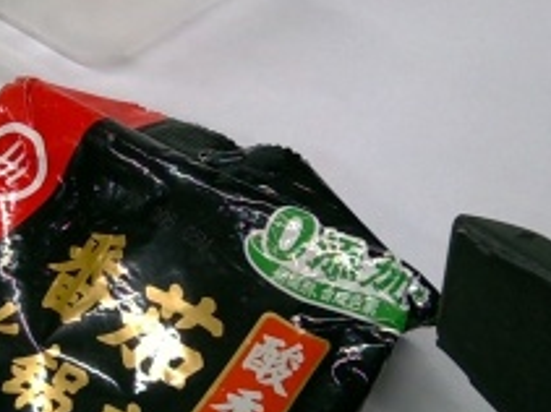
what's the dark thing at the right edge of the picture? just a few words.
a black gripper finger

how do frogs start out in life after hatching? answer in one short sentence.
most frogs start out as tadpoles that live in water.

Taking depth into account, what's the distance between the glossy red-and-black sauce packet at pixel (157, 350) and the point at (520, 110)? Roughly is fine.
17 cm

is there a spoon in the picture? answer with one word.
no

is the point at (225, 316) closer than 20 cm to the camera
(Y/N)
Y

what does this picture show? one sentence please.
a shiny black and red food packet with gold chinese characters and a green label lies on a white surface, with a dark gripper finger at its right corner.

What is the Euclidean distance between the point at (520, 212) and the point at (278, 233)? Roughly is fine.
10 cm

